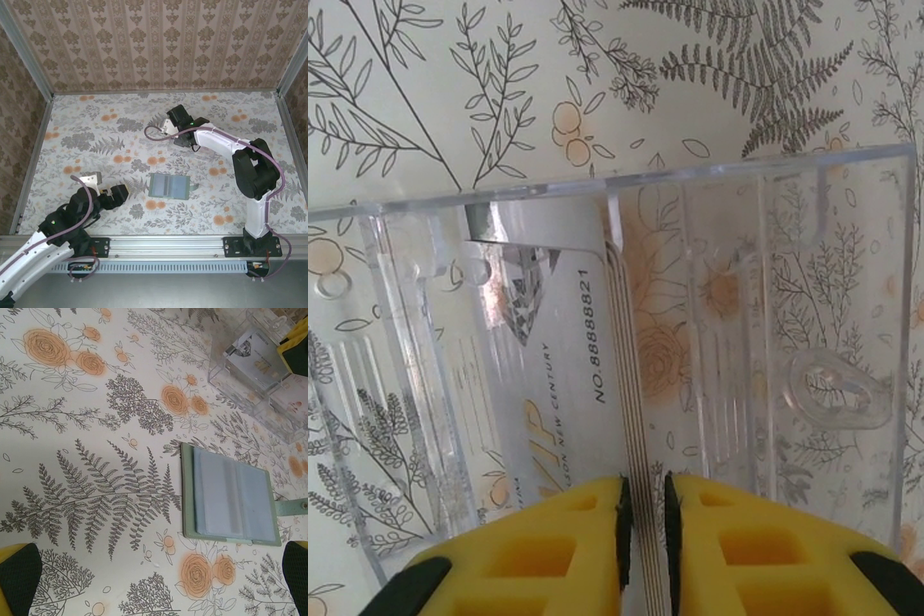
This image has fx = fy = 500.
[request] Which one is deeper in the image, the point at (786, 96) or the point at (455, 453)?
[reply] The point at (786, 96).
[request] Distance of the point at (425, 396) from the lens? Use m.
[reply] Approx. 0.146 m.
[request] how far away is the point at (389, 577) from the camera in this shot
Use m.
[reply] Approx. 0.151 m.
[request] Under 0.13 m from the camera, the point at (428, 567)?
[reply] Yes.
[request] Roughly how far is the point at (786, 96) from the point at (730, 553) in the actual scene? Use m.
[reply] Approx. 0.178 m.
